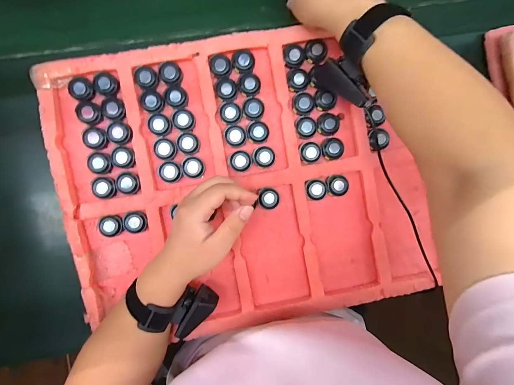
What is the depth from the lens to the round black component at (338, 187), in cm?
38.2
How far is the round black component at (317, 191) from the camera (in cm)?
38.3
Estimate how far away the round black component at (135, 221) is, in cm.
36.3
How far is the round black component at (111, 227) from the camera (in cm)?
36.1
